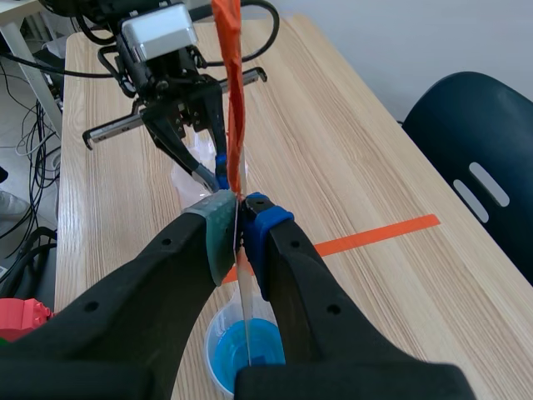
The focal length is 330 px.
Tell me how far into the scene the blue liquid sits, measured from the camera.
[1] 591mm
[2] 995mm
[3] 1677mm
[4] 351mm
4
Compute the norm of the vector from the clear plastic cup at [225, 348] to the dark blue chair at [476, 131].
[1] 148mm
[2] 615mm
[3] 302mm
2
